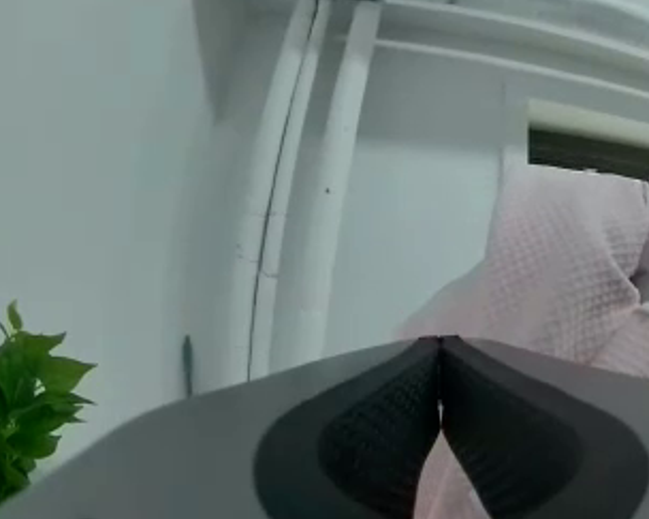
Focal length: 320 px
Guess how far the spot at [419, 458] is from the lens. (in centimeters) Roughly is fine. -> 11 cm, roughly.
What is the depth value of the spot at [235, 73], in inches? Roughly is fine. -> The depth is 45 in.
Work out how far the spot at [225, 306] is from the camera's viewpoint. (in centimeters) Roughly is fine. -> That's 122 cm.
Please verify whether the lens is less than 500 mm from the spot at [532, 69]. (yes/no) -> No.
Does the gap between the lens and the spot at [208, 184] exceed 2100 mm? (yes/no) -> No.
